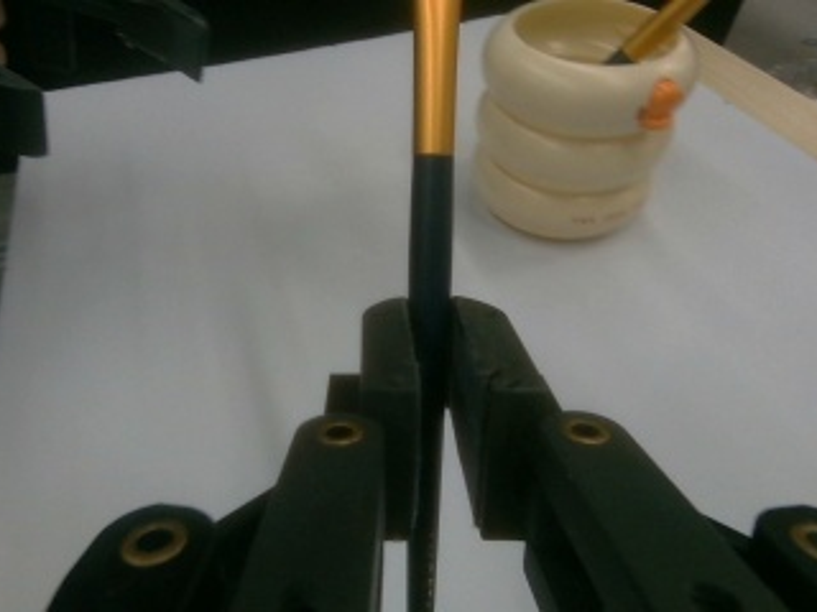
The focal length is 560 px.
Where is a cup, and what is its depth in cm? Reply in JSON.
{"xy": [575, 116], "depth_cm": 25.1}
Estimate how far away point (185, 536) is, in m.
0.06
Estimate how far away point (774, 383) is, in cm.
24.9
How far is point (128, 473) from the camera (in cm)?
23.0
